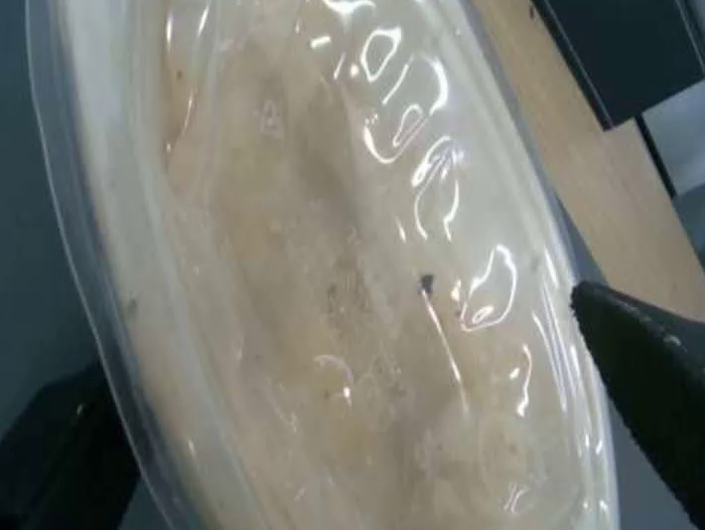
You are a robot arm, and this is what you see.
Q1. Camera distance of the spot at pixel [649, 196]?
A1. 56.3 cm.

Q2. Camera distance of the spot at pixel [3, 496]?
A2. 6.8 cm.

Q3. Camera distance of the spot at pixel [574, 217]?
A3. 38.6 cm.

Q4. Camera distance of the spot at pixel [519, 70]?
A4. 37.4 cm.

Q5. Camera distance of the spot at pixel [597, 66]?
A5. 44.8 cm.

